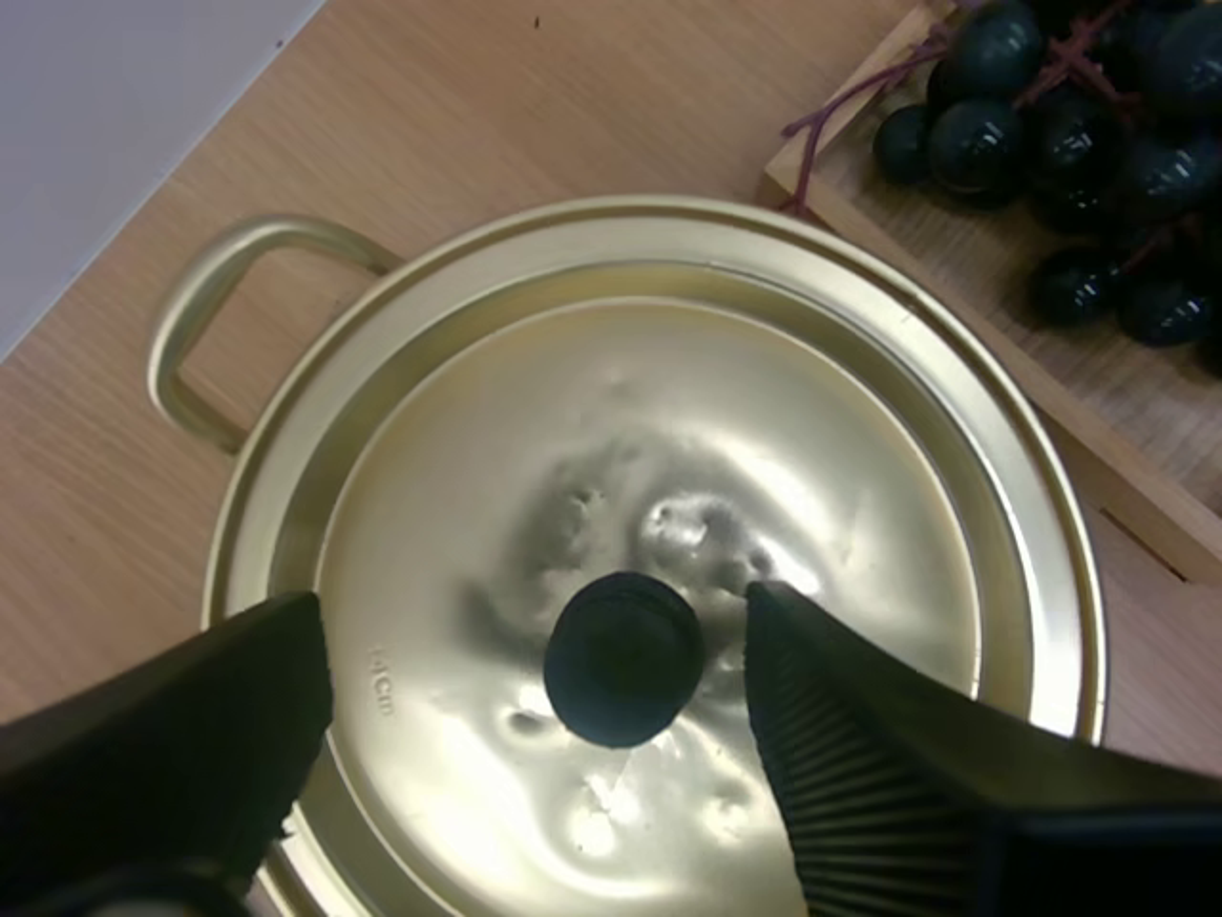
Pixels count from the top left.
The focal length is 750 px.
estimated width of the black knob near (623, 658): 2.5 cm
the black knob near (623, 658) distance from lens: 11.5 cm
